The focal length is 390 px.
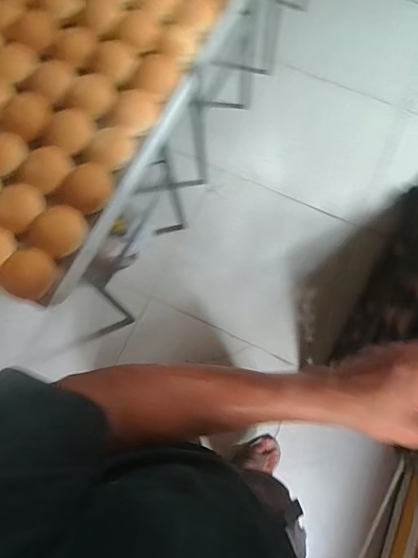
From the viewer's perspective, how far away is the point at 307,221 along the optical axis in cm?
152.8

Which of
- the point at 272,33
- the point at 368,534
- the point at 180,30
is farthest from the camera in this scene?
the point at 272,33

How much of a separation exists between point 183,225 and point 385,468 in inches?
40.42

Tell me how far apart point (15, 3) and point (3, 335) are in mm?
916

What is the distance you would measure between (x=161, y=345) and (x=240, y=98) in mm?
994

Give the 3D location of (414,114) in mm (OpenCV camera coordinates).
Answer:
(806, -645, 1514)

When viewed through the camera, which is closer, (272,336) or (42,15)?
(42,15)

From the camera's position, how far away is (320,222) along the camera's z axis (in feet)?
4.963

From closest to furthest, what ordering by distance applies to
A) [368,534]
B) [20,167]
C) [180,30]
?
1. [20,167]
2. [180,30]
3. [368,534]

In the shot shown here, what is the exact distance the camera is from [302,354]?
1.325 m

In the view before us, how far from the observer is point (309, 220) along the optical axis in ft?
5.007

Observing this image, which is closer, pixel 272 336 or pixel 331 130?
pixel 272 336

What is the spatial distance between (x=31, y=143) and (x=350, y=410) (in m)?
0.699

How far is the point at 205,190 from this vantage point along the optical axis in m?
1.537

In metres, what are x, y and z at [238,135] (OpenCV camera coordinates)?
(0.121, -0.581, 1.571)

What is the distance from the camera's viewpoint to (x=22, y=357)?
1.251m

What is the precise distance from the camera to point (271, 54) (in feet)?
5.028

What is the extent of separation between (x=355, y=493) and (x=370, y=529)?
125mm

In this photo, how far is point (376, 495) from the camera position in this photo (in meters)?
1.190

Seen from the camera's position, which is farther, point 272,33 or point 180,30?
point 272,33

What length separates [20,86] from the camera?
762 mm

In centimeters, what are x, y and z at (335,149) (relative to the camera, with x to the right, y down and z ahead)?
(50.9, -52.1, 156.2)

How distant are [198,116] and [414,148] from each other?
892mm
